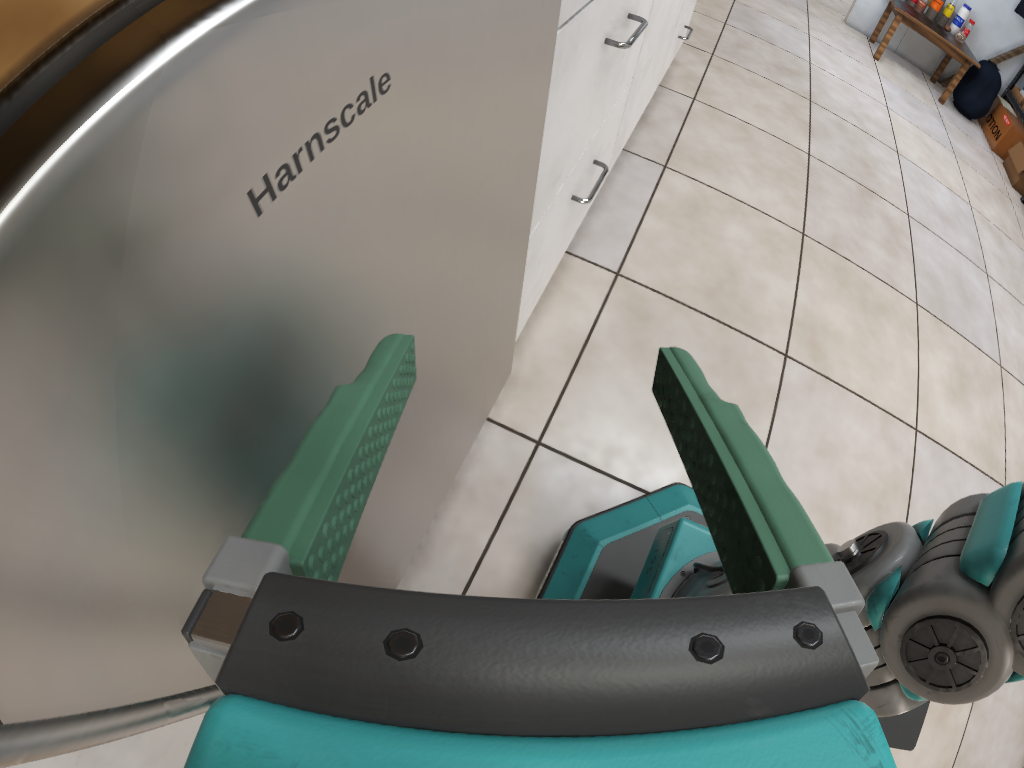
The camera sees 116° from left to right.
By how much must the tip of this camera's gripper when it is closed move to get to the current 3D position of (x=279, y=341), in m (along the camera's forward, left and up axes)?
(0.041, 0.112, 0.012)

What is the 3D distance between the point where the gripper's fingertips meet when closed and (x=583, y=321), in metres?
0.901

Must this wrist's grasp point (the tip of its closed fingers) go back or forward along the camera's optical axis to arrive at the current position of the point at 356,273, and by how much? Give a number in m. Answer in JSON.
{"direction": "forward", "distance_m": 0.081}

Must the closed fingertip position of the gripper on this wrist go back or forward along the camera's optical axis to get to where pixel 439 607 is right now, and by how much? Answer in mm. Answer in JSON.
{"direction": "back", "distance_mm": 109}

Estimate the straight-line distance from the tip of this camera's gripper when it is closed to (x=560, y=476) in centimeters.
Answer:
76.9

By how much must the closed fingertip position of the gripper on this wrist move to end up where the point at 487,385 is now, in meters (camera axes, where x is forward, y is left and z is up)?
(0.590, 0.045, -0.009)

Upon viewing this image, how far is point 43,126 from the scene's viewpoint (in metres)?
0.076

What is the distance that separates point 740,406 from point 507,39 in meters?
0.909

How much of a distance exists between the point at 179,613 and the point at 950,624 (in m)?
0.395

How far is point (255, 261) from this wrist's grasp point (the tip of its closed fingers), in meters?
0.112

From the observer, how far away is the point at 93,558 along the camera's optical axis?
132 mm

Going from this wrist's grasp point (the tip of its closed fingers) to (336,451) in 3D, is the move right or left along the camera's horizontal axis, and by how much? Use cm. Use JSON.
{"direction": "left", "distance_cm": 4.6}

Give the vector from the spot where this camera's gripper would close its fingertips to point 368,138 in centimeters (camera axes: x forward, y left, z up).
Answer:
(3.2, 7.2, 10.2)

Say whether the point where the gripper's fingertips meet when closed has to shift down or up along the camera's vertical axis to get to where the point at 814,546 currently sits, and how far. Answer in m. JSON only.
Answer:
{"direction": "down", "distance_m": 0.038}

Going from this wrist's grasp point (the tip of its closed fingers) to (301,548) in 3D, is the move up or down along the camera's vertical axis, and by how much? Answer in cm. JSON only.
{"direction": "down", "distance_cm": 3.6}

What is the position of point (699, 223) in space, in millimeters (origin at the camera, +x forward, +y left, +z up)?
(1195, -483, 413)

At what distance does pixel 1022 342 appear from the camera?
1.169 metres

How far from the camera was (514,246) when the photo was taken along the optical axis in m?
0.538

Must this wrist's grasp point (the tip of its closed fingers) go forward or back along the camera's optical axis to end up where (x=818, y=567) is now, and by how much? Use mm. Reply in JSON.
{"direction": "back", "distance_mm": 94}

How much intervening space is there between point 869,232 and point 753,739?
1.725m
